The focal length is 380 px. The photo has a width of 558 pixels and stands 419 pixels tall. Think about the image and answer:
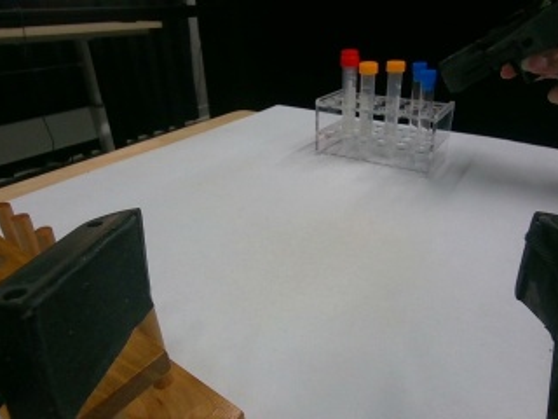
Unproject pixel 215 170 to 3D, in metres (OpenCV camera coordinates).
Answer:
(-0.079, -0.049, 0.480)

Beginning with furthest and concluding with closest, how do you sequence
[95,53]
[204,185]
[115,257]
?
[95,53], [204,185], [115,257]

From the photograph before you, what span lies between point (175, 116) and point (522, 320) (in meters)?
2.672

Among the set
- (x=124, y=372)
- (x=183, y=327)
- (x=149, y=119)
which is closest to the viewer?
(x=124, y=372)

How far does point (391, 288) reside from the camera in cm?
27.0

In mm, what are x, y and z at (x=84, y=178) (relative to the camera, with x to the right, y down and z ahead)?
(-234, -37, 467)

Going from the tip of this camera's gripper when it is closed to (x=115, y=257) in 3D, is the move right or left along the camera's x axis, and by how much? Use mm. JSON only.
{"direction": "left", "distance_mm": 47}

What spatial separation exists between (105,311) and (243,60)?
55.22 inches

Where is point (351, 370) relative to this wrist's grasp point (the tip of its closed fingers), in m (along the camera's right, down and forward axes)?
(0.026, 0.089, 0.100)

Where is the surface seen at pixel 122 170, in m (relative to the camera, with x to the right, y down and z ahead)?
(-0.197, -0.050, 0.490)

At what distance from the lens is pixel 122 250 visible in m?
0.079

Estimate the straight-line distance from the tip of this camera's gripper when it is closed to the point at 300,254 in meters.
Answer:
0.206

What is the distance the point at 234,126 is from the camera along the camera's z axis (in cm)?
64.3

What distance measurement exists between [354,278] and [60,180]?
0.426m

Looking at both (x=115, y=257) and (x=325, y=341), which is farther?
(x=325, y=341)

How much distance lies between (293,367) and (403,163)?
32.5 centimetres

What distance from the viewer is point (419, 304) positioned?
0.835 feet

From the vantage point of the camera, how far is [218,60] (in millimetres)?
1470

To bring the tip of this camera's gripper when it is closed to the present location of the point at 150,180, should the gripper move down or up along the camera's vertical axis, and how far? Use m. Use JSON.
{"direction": "up", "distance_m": 0.036}

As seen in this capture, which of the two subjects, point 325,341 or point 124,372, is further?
point 325,341

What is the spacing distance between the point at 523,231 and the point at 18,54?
179.2 centimetres

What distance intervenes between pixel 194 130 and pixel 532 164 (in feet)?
1.757

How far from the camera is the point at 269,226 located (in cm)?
35.6

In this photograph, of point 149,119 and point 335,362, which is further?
point 149,119

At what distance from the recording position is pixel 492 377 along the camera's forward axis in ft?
0.661

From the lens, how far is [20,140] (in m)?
1.611

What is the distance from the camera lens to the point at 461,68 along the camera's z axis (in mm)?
359
